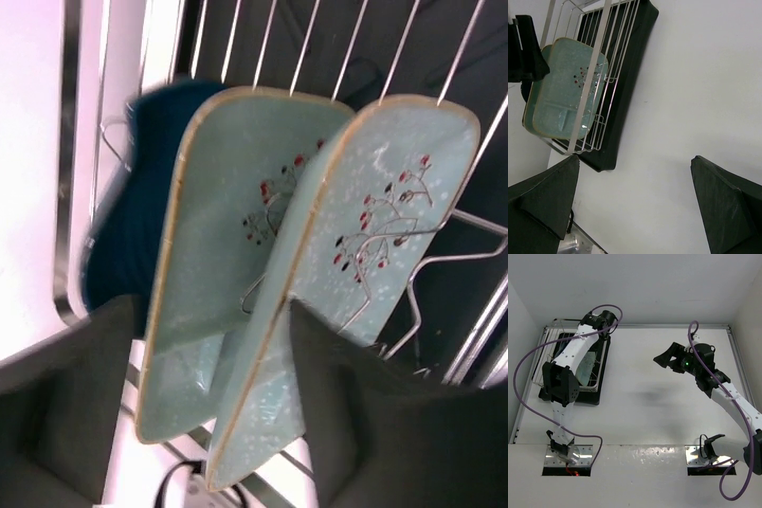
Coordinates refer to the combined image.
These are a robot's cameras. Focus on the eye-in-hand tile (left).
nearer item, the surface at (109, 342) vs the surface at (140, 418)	The surface at (109, 342)
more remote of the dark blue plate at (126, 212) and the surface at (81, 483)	The dark blue plate at (126, 212)
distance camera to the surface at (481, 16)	21 centimeters
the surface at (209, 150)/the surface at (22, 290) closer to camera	The surface at (209, 150)
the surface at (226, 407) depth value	19 centimeters
